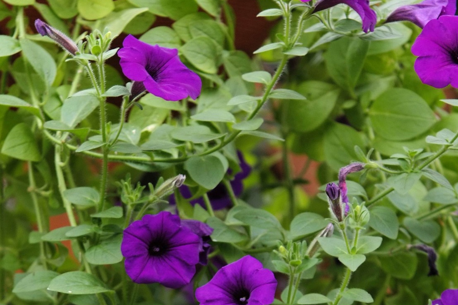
**Kindly provide the distance between the green leaf @ (401, 115) and the purple flower facing camera @ (456, 51).**
142 millimeters

**the green leaf @ (401, 115) broader than 100 millimeters
(Y/N)**
N

**Which is closer to the camera if you compare the green leaf @ (401, 115) and the purple flower facing camera @ (456, 51)?**
The purple flower facing camera

